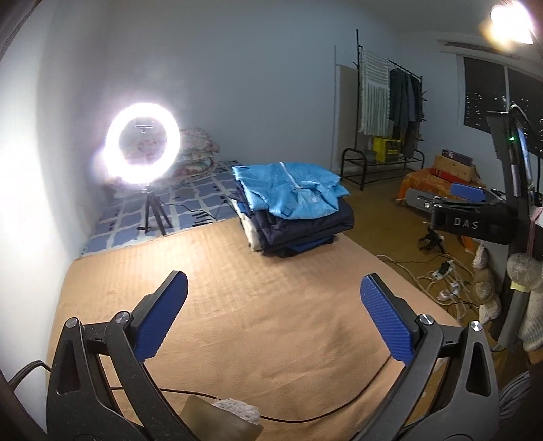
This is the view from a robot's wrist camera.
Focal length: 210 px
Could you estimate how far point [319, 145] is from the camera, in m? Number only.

2.173

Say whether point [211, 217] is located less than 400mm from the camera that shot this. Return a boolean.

false

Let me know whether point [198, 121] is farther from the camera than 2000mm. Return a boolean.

false

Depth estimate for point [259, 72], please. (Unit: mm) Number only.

1506

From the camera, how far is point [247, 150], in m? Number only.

1.811

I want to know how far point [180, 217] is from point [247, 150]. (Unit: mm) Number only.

1129

